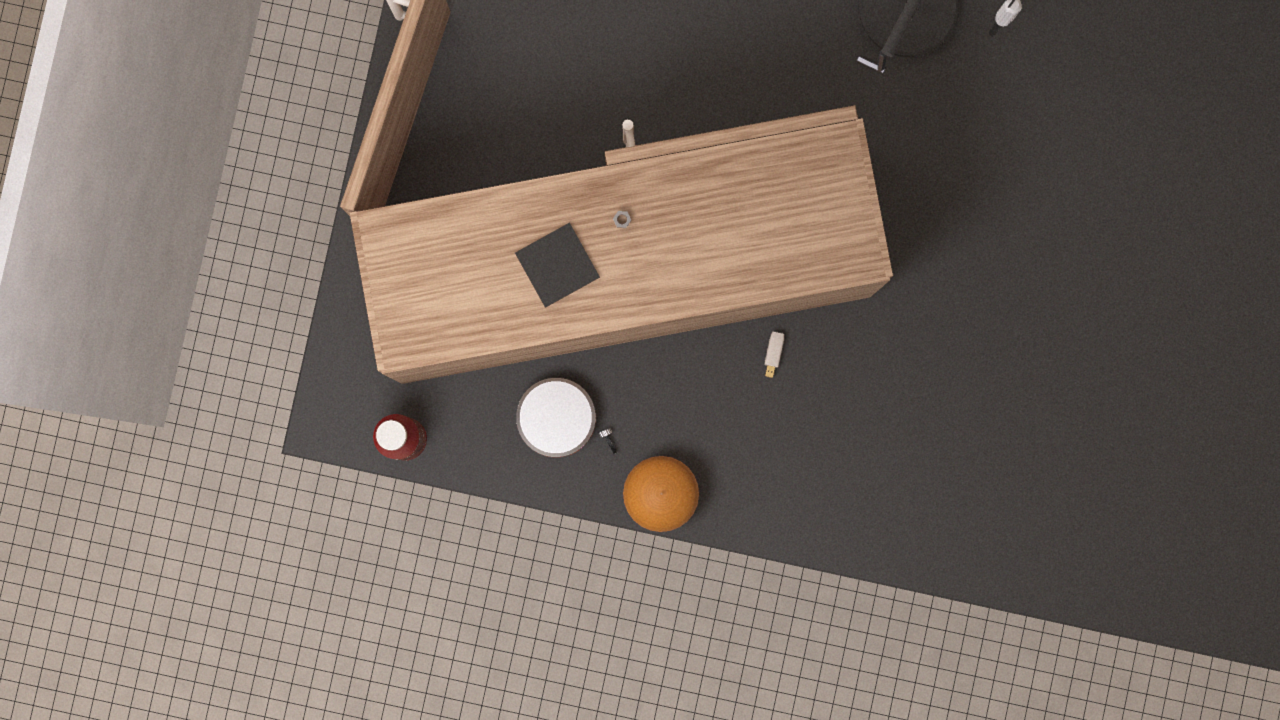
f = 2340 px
How much distance separates the camera from the point at [542, 386]? Report lengths in m. Leave out the unit.
=> 2.50
Can you tell how far the screwdriver near [1005, 15] is from the camera? Report lengths in m. Leave out the unit.
=> 2.38
The tile near [557, 265] — depth? Report lengths in m. Leave out the unit.
=> 2.34
I'm wondering how far the plug near [773, 353] is from the bottle near [399, 437]. Report lengths in m. Leave out the unit.
=> 0.42
Calculate the distance from the tile near [557, 265] to the screwdriver near [1005, 15]. Report lengths in m. Leave out the unit.
=> 0.52
How far is the plug near [773, 353] from where the picture was taken? Report lengths in m. Leave out the unit.
=> 2.53
Let me know the depth of the point at [581, 267]. Report lengths in m. Leave out the unit.
=> 2.34
Estimate how far the point at [905, 54] lies from the point at [582, 442] in the physical scene. Report lengths in m. Leave out the unit.
=> 0.55
